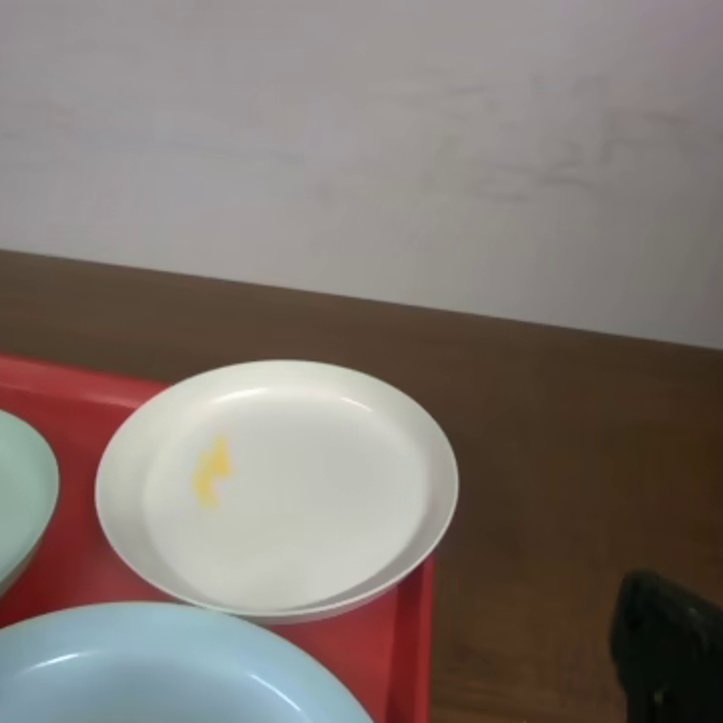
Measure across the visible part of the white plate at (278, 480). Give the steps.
Physical span: about 18.3 cm
Edges: (97, 492), (456, 492)
Span in pixels = 456 - 97 = 359 px
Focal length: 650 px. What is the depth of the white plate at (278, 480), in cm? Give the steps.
Depth = focal length * physical span / span in pixels = 650 * 18.3 / 359 = 33.1 cm
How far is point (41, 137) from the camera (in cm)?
61.0
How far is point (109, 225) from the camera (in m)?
0.640
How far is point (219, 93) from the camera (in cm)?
56.7
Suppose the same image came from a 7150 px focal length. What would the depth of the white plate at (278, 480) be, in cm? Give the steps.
Depth = focal length * physical span / span in pixels = 7150 * 18.3 / 359 = 364.5 cm
